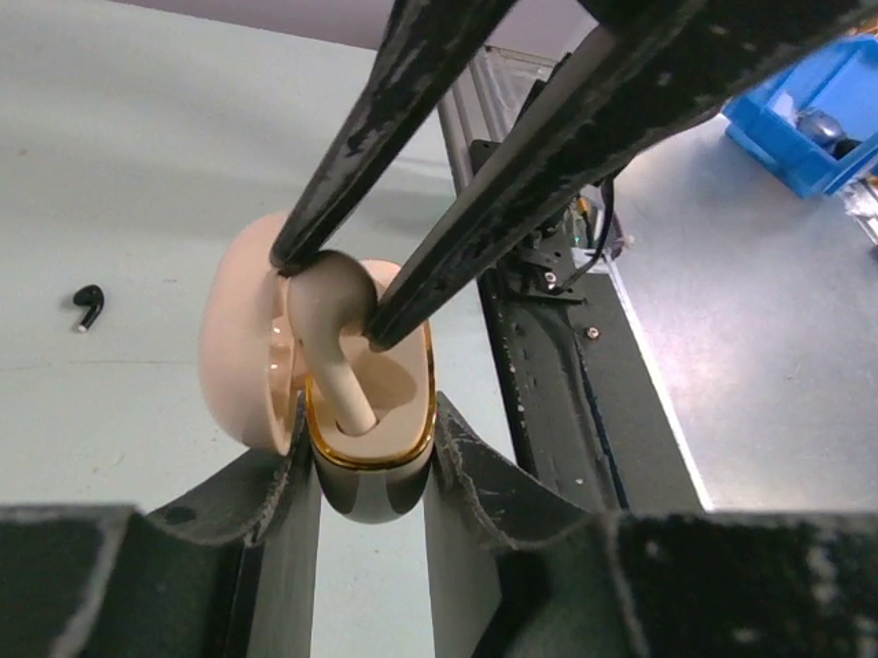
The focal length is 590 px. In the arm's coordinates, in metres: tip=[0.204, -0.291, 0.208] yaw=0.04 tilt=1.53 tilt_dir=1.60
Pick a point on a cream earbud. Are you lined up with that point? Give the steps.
Cream earbud: pixel (334, 287)
Going straight down, the gripper lands at: (303, 599)
Gap right in the image ≈ -0.019 m (measured in the arm's xy plane; from this camera angle, the point appears right of the landing spot)
Gap up in the image ≈ -0.014 m (measured in the arm's xy plane; from this camera angle, the point appears above the landing spot)
Image right, in the arm's axes = (cos(yaw), sin(yaw)) = (cos(0.04), sin(0.04)) = (0.999, 0.040)
Image up, in the arm's axes = (-sin(yaw), cos(yaw)) = (-0.040, 0.999)
Move = gap right · image right + gap up · image up = -0.019 · (0.999, 0.040) + (-0.014) · (-0.040, 0.999) = (-0.018, -0.015) m
Goal = tip + move = (0.204, -0.291) + (-0.018, -0.015) = (0.186, -0.306) m
Distance to move = √((-0.018)² + (-0.015)²) = 0.023 m
Lined up (within 0.02 m)? 0.023 ≥ 0.02, so no
